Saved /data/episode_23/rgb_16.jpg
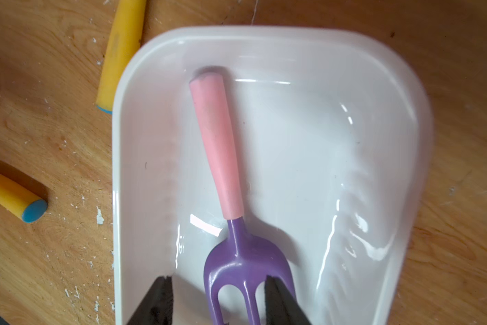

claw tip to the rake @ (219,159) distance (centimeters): 9.1
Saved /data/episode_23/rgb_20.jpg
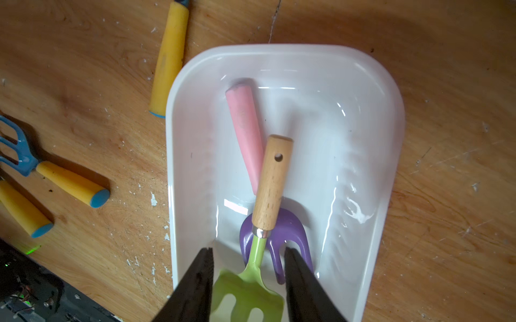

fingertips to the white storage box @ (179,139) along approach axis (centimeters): 8.5
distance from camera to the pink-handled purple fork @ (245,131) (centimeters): 17.1
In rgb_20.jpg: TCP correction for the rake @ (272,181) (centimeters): right: 1.5 / up: 0.3
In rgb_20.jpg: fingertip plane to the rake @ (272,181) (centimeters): 6.7
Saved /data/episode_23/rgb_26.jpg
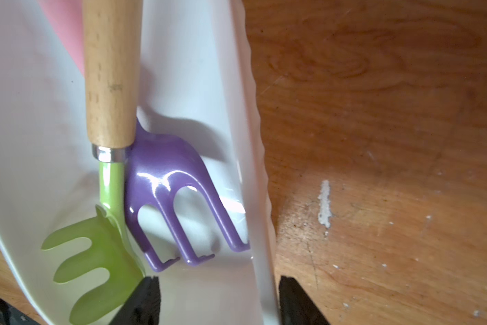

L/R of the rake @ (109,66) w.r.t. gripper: left
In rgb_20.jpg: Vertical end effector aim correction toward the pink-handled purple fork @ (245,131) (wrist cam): up
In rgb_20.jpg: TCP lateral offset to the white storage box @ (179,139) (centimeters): left: 6.6
